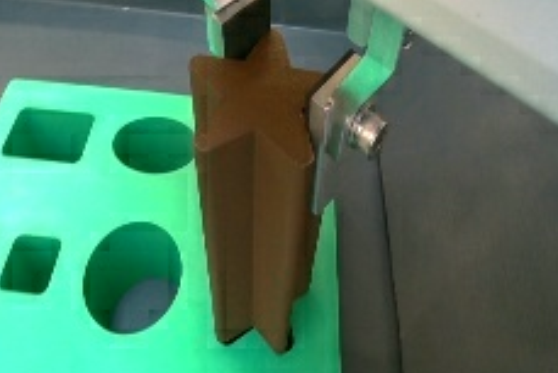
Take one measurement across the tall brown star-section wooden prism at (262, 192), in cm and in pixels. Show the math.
Actual size ≈ 3.6 cm
Endpoints: (201, 192), (310, 192)
Apparent size = 310 - 201 = 109 px
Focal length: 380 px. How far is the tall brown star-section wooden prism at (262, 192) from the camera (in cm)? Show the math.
Depth = focal length · actual size / apparent size = 380 · 3.6 / 109 = 12.6 cm
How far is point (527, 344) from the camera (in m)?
0.19
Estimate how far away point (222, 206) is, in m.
0.13
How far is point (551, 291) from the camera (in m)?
0.19
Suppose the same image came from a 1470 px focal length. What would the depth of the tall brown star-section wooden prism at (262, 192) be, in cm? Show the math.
Depth = focal length · actual size / apparent size = 1470 · 3.6 / 109 = 48.6 cm
